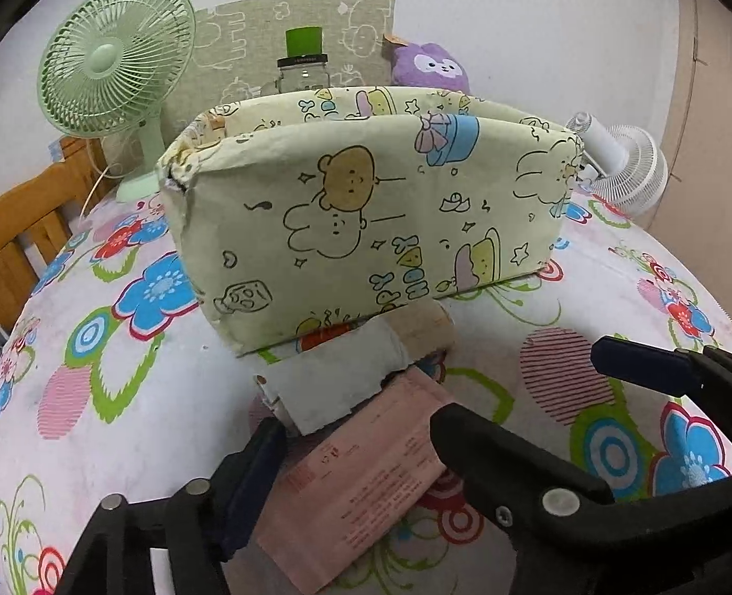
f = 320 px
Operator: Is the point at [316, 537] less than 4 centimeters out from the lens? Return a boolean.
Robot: false
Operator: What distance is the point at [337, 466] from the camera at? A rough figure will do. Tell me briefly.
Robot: 10 centimeters.
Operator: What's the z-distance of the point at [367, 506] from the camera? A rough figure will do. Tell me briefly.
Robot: Roughly 9 centimeters.
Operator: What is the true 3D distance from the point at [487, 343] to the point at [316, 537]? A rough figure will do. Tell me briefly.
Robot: Around 12 centimeters.
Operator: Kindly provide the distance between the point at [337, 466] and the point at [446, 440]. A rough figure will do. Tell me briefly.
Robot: ~4 centimeters
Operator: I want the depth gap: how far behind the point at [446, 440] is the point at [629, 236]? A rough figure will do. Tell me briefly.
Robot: 18 centimeters behind.
